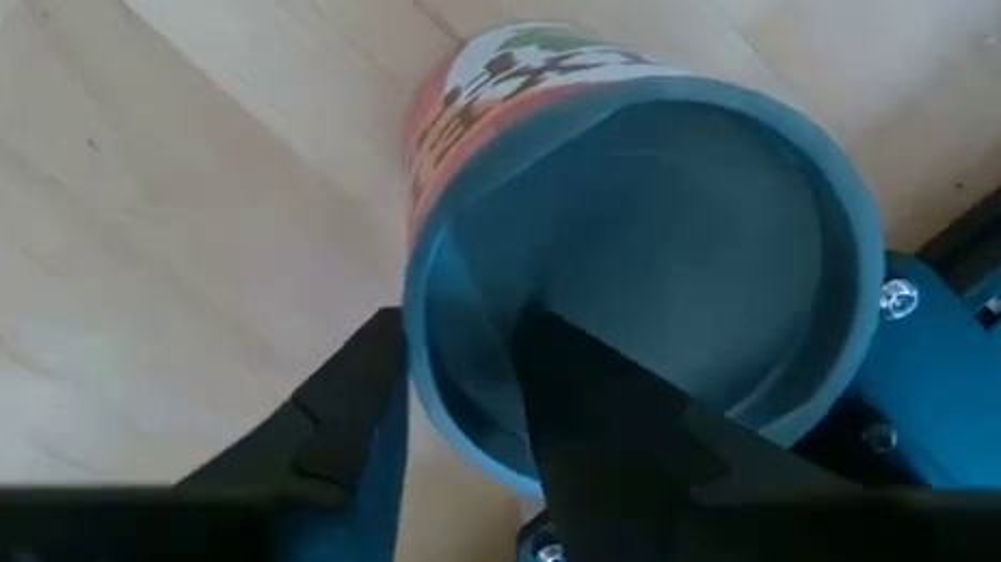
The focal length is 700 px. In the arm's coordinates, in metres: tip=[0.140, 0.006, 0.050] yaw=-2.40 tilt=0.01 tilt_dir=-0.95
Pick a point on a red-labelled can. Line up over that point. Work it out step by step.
Red-labelled can: pixel (651, 238)
Going straight down, the gripper lands at: (474, 326)
Offset right in the picture ≈ 0.025 m
Offset up in the picture ≈ 0.017 m
Picture right, in the arm's axes = (cos(yaw), sin(yaw)) = (cos(-2.40), sin(-2.40)) = (-0.737, -0.675)
Picture up, in the arm's axes = (-sin(yaw), cos(yaw)) = (0.675, -0.737)
Move = offset right × picture right + offset up × picture up = 0.025 × (-0.737, -0.675) + 0.017 × (0.675, -0.737) = (-0.007, -0.029) m
Goal = tip + move = (0.140, 0.006) + (-0.007, -0.029) = (0.133, -0.023) m
Distance to move = √((-0.007)² + (-0.029)²) = 0.030 m
Lined up before the move (within 0.02 m)? 0.030 ≥ 0.02, so no
